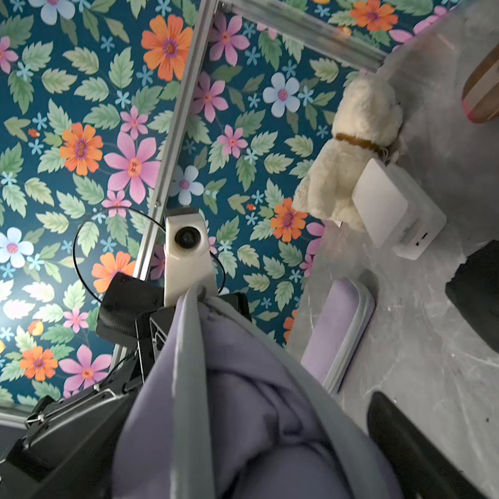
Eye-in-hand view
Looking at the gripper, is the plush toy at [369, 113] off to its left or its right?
right
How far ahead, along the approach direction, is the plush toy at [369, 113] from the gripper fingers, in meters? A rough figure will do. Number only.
0.40
